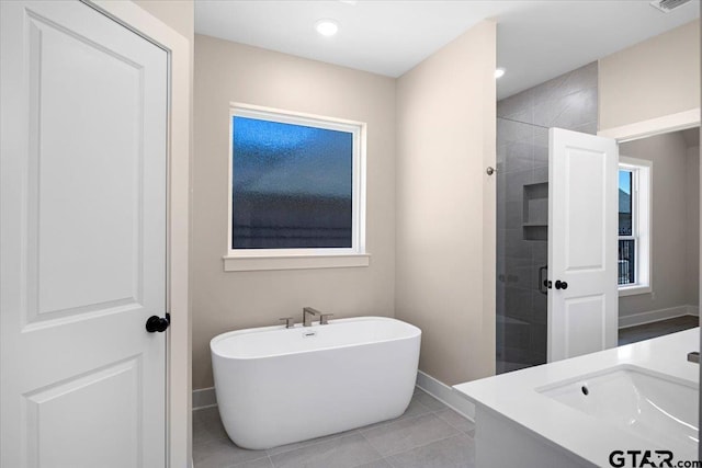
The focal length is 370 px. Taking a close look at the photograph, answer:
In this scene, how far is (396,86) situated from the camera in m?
3.44

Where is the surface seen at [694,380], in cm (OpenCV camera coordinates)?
(101, 43, 108)

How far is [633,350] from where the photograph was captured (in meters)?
1.41

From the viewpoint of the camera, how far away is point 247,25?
2.56m

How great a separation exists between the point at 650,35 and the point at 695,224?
7.43 feet

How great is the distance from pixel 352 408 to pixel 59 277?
5.82ft

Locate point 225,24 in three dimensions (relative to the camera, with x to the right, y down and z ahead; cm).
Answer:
(-87, -145, 255)

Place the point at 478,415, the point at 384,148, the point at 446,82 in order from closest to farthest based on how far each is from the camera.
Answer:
the point at 478,415 → the point at 446,82 → the point at 384,148

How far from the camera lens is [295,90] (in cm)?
302

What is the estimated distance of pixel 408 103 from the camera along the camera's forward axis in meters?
3.27

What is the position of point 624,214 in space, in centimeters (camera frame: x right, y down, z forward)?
(306, -22, 411)

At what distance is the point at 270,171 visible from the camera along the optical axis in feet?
10.0

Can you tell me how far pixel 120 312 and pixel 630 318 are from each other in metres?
4.66

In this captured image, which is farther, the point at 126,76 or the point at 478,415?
the point at 126,76

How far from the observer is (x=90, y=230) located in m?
1.30

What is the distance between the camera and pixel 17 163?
1074 millimetres

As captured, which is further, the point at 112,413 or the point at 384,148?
the point at 384,148

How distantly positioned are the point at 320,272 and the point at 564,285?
6.06 feet

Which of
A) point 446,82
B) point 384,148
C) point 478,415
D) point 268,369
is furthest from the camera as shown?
point 384,148

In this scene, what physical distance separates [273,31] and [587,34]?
7.40ft

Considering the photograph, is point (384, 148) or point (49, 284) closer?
point (49, 284)

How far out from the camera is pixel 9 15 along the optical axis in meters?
1.04

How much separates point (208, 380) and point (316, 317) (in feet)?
3.00
